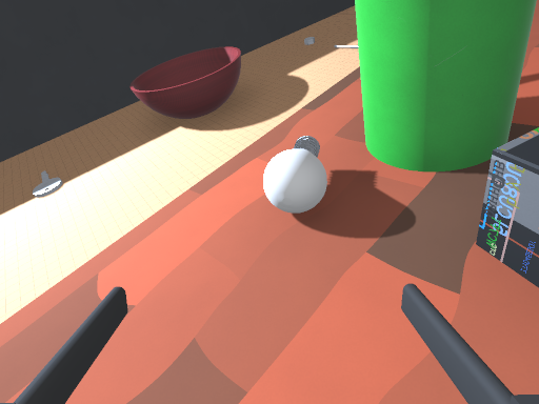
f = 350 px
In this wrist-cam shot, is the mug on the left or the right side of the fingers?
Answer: Right.
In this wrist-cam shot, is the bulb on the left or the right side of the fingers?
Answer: Right.
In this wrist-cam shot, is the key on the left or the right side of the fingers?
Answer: Left.
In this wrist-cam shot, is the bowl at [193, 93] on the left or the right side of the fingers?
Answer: Left.
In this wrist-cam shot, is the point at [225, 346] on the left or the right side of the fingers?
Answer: Left.
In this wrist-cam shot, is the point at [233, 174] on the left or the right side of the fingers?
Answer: Left.
